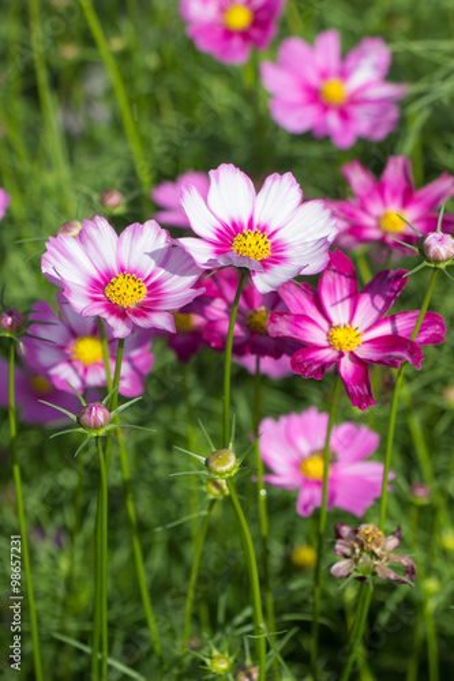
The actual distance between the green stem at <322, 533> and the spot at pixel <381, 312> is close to 9 cm.
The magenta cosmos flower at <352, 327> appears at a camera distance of 49 cm.
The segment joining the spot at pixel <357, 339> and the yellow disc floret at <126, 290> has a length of 10 cm.
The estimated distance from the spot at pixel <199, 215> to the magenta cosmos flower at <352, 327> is 8 cm.
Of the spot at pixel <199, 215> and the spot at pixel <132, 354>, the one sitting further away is the spot at pixel <132, 354>.
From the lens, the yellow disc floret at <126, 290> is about 46 cm away.
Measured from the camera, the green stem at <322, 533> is 47 cm away.
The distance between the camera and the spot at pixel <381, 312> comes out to 48 cm.
